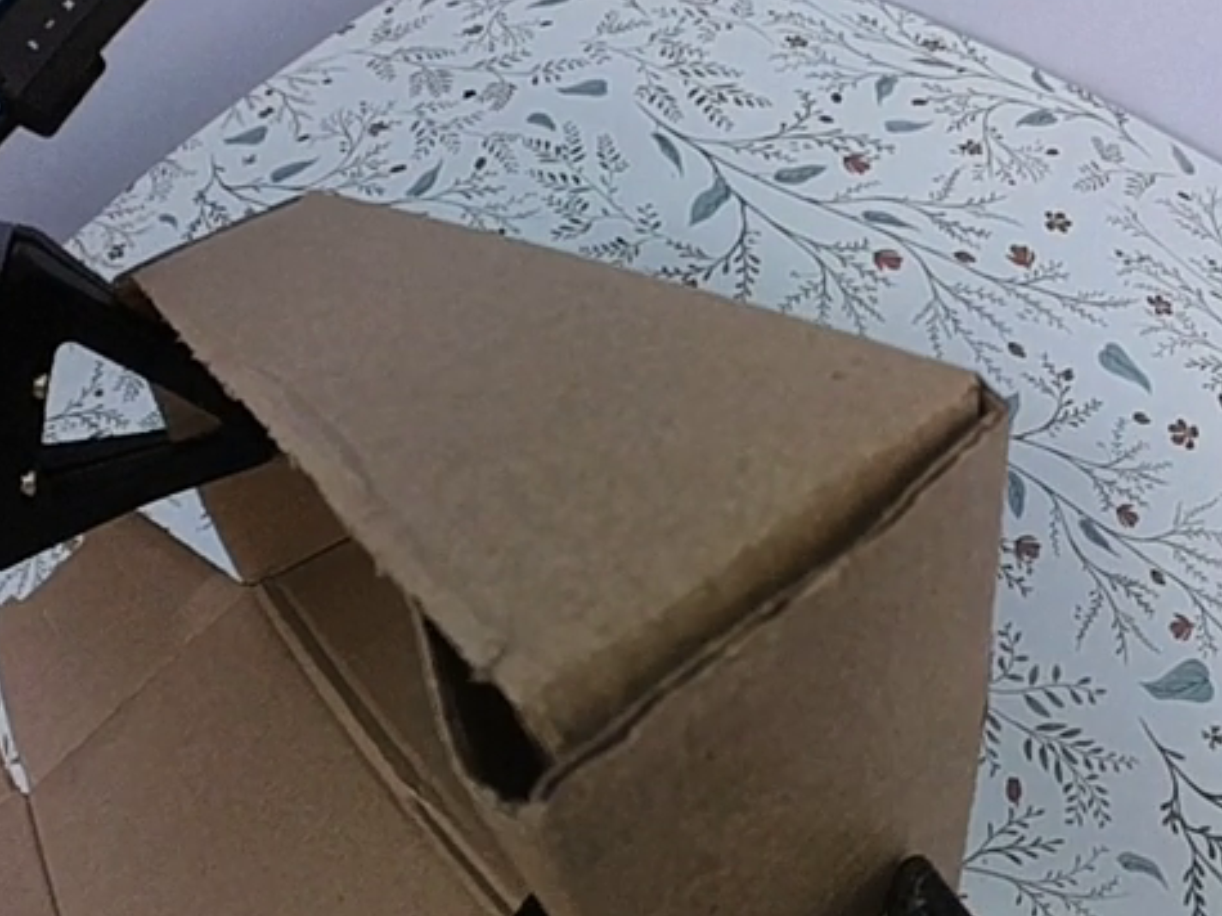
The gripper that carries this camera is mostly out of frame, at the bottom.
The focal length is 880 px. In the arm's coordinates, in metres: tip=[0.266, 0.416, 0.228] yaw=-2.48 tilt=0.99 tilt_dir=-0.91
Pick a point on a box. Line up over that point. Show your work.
Box: at (603, 621)
Spot straight below the gripper: (734, 899)
Error right in the image ≈ -0.008 m
Error up in the image ≈ 0.015 m
Image right, in the arm's axes = (cos(yaw), sin(yaw)) = (cos(-2.48), sin(-2.48)) = (-0.789, -0.614)
Image up, in the arm's axes = (-sin(yaw), cos(yaw)) = (0.614, -0.789)
Move = error right × image right + error up × image up = -0.008 × (-0.789, -0.614) + 0.015 × (0.614, -0.789) = (0.016, -0.007) m
New position = tip + move = (0.266, 0.416) + (0.016, -0.007) = (0.282, 0.409) m
Distance to move = √(0.016² + (-0.007)²) = 0.017 m
Lined up before the move (within 0.02 m)? 0.017 < 0.02, so yes
